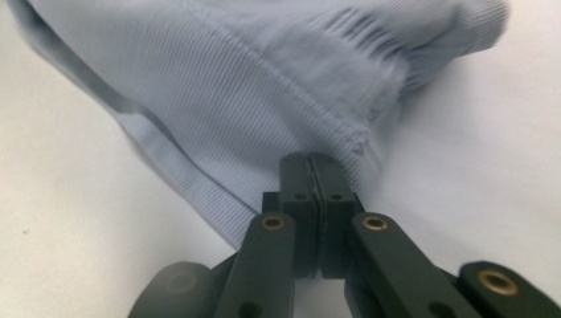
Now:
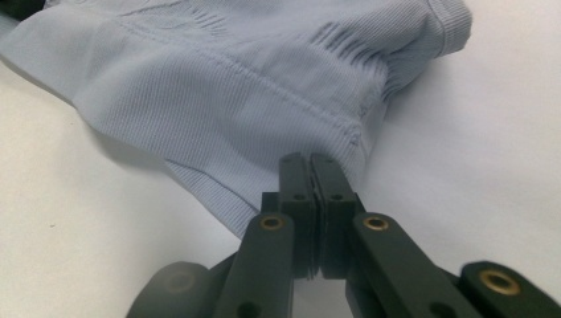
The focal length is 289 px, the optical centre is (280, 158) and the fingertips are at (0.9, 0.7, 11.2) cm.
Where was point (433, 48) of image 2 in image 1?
[460, 44]
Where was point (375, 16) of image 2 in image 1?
[401, 2]
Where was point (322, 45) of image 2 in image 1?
[339, 32]
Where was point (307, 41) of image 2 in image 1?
[322, 27]
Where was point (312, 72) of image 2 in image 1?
[323, 63]
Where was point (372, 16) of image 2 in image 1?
[398, 2]
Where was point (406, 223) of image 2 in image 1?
[415, 229]
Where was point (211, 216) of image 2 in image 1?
[208, 224]
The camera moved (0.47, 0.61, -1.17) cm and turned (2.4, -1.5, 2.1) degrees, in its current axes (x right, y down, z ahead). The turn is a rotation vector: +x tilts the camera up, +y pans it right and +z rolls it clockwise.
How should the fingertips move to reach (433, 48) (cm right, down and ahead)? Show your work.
Same point in image 1: (460, 44)
Lens distortion: small
Corrected for the turn = (460, 44) rotated by (-2.4, 1.5, -2.1) degrees = (464, 49)
Disparity in x = 464 - 433 = 31 px
Pixels from centre = 464 - 280 = 184 px
Depth = (focal length * move right - pixels from centre * move ahead) / disparity = (289 * 0.47 - 184 * (-1.17)) / 31 = (135.83 - (-215.28)) / 31 = 351.11 / 31 = 11.3 cm
Right of the camera: about 6.1 cm
Down from the camera: about -4.4 cm
Offset = (right, down, depth) - fingertips = (6.1, -4.4, 11.3) - (0.9, 0.7, 11.2) = (5.2, -5.1, 0.1) cm
Between the fingers? no
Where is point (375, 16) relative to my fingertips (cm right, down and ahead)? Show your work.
Same point in image 1: (401, 2)
Lens distortion: small
Corrected for the turn = (401, 2) rotated by (-2.4, 1.5, -2.1) degrees = (402, 11)
Disparity in x = 402 - 375 = 27 px
Pixels from centre = 402 - 280 = 122 px
Depth = (focal length * move right - pixels from centre * move ahead) / disparity = (289 * 0.47 - 122 * (-1.17)) / 27 = (135.83 - (-142.74)) / 27 = 278.57 / 27 = 10.3 cm
Right of the camera = (x - centre x) * depth / focal length = (375 - 280) * 10.3 / 289 = 3.4 cm
Down from the camera = (y - centre y) * depth / focal length = (16 - 158) * 10.3 / 289 = -5.1 cm
Offset = (right, down, depth) - fingertips = (3.4, -5.1, 10.3) - (0.9, 0.7, 11.2) = (2.5, -5.8, -0.9) cm
Between the fingers? no
